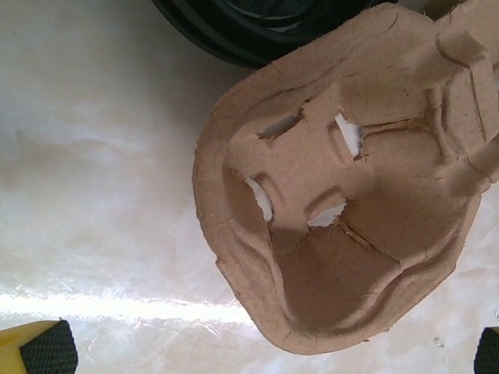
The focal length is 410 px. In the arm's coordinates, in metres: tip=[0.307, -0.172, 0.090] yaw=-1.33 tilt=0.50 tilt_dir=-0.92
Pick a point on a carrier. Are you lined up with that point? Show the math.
Carrier: at (363, 233)
Going straight down, the gripper lands at: (228, 287)
Error right in the image ≈ 0.071 m
Error up in the image ≈ -0.004 m
Image right, in the arm's axes = (cos(yaw), sin(yaw)) = (cos(-1.33), sin(-1.33)) = (0.238, -0.971)
Image up, in the arm's axes = (-sin(yaw), cos(yaw)) = (0.971, 0.238)
Move = error right × image right + error up × image up = 0.071 × (0.238, -0.971) + (-0.004) × (0.971, 0.238) = (0.013, -0.070) m
Goal = tip + move = (0.307, -0.172) + (0.013, -0.070) = (0.320, -0.242) m
Length of the move = √(0.013² + (-0.070)²) = 0.071 m
Lined up (within 0.02 m)? 0.071 ≥ 0.02, so no
